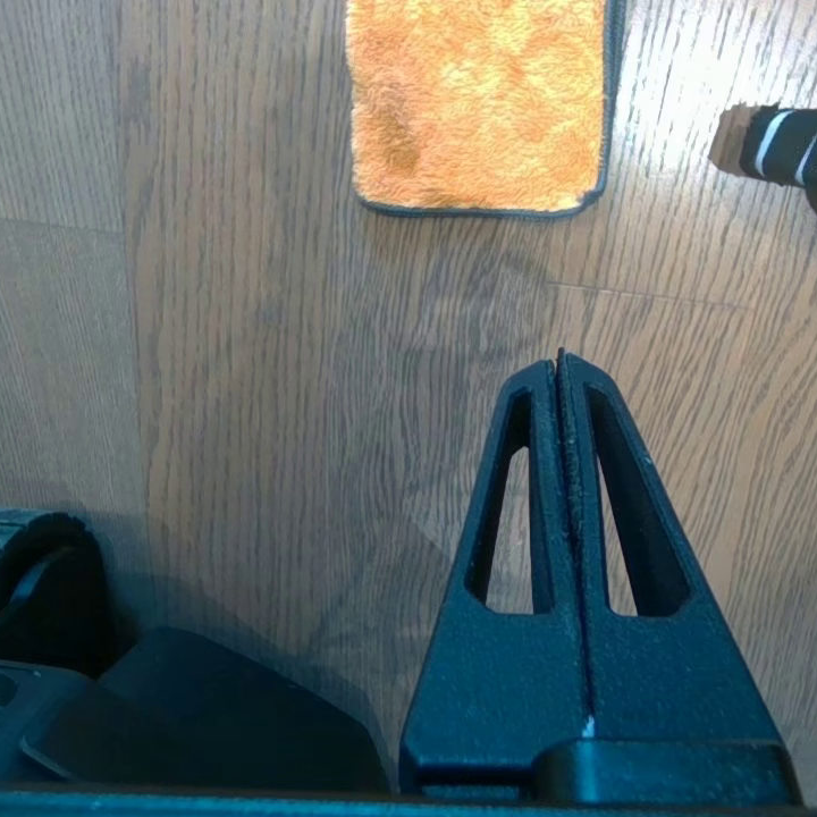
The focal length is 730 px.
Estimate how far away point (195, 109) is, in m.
0.41
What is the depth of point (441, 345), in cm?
44.8
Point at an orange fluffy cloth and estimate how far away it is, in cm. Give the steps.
Position in the image: (481, 72)
Edges: (353, 107), (609, 107)
Span in the image = 609 - 353 = 256 px
Real span ≈ 13.8 cm
Distance = focal length * real span / span in the image = 730 * 13.8 / 256 = 39.4 cm
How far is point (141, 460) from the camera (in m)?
0.49
